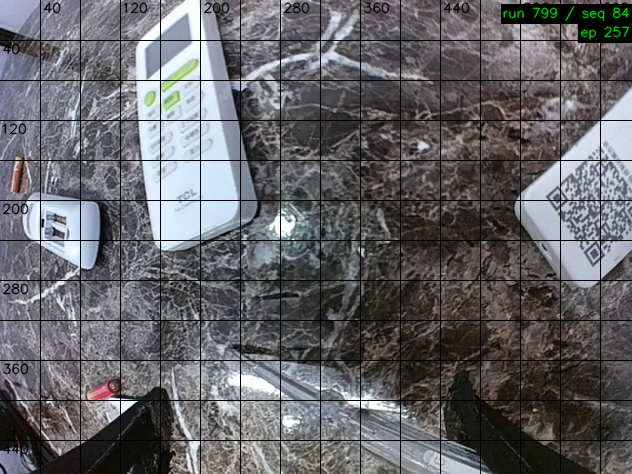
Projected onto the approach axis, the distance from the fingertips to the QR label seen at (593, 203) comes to 0.007 meters.
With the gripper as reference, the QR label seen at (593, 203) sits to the right.
